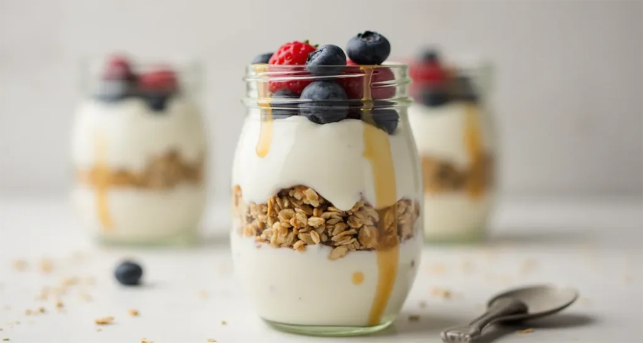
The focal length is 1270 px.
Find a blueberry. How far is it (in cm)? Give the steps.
Location: (324, 102)
Edges: (299, 97), (348, 105)
Size in pixels = sqrt((348 - 299)^2 + (105 - 97)^2) = 50 px
True size: about 1.8 cm
Distance from the camera = focal length * true size / size in pixels = 1270 * 1.8 / 50 = 45.7 cm
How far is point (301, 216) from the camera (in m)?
0.46
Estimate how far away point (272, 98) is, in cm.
46.8
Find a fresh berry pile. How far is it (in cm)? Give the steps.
Location: (331, 81)
Edges: (252, 61), (392, 82)
Size in pixels = sqrt((392 - 252)^2 + (82 - 61)^2) = 142 px
True size: about 5.2 cm
Distance from the camera = focal length * true size / size in pixels = 1270 * 5.2 / 142 = 46.5 cm
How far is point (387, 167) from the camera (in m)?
0.46
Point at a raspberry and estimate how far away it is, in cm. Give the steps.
Location: (291, 59)
Edges: (285, 88), (296, 41)
Size in pixels = sqrt((296 - 285)^2 + (88 - 41)^2) = 48 px
True size: about 1.8 cm
Distance from the camera = focal length * true size / size in pixels = 1270 * 1.8 / 48 = 47.6 cm
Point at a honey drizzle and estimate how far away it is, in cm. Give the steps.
Location: (381, 203)
Edges: (372, 65), (379, 322)
Size in pixels = sqrt((379 - 372)^2 + (322 - 65)^2) = 257 px
True size: about 9.4 cm
Distance from the camera = focal length * true size / size in pixels = 1270 * 9.4 / 257 = 46.5 cm
